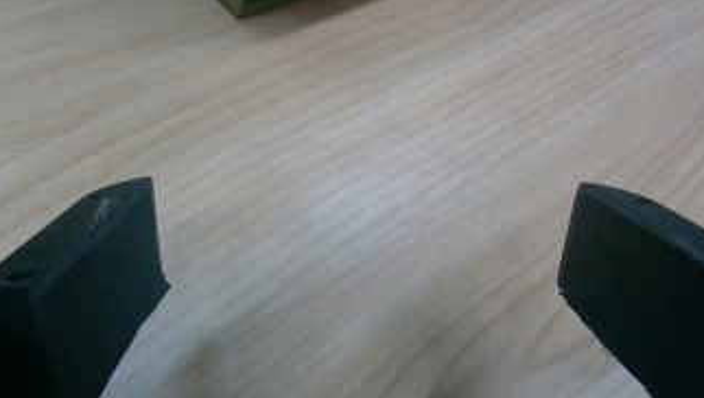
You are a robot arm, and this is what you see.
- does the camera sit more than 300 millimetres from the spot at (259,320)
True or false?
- False
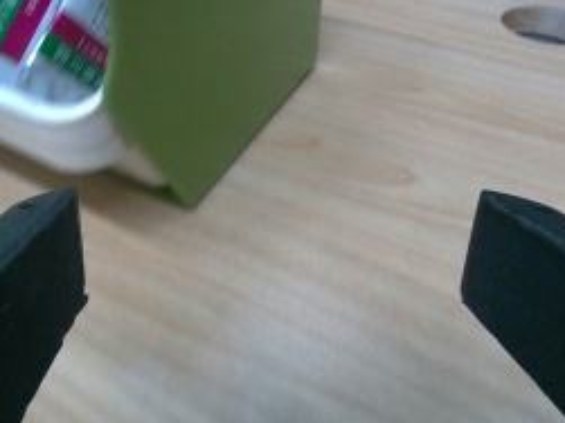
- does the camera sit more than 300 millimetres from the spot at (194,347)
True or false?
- False
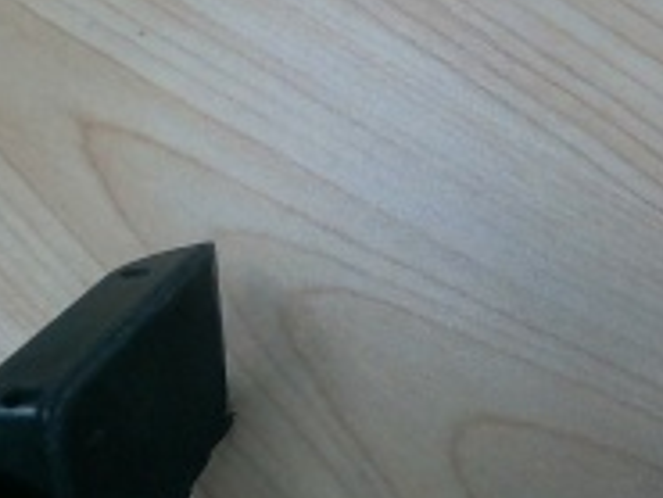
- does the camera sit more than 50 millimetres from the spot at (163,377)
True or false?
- True
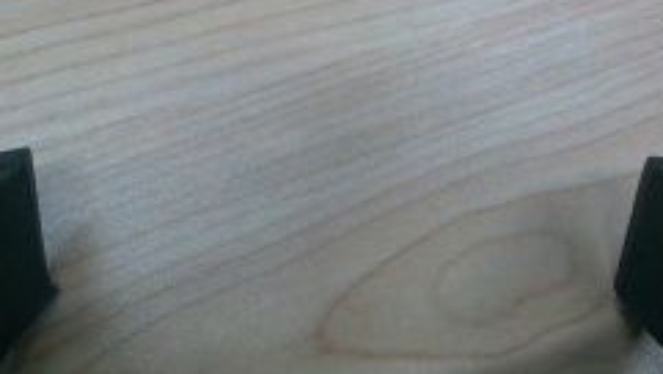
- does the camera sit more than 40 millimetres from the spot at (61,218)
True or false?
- True
